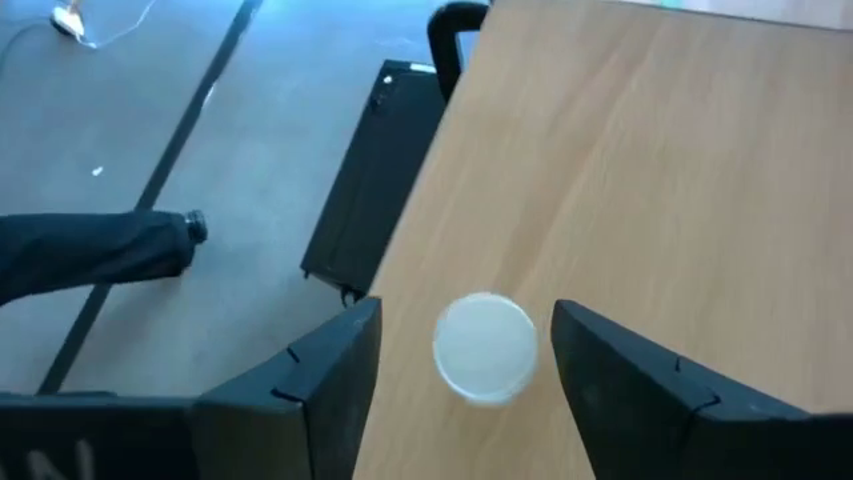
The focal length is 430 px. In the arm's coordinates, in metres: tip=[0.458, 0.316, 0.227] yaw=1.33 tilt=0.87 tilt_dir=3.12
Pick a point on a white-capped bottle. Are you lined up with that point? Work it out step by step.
White-capped bottle: at (485, 348)
Going straight down, the gripper lands at: (470, 320)
Offset right in the picture ≈ 0.004 m
Offset up in the picture ≈ -0.007 m
Picture right, in the arm's axes = (cos(yaw), sin(yaw)) = (cos(1.33), sin(1.33)) = (0.238, 0.971)
Picture up, in the arm's axes = (-sin(yaw), cos(yaw)) = (-0.971, 0.238)
Move = offset right × picture right + offset up × picture up = 0.004 × (0.238, 0.971) + (-0.007) × (-0.971, 0.238) = (0.008, 0.002) m
Target = tip + move = (0.458, 0.316) + (0.008, 0.002) = (0.466, 0.318) m
Length of the move = √(0.008² + 0.002²) = 0.008 m
Lined up (within 0.02 m)? 0.008 < 0.02, so yes
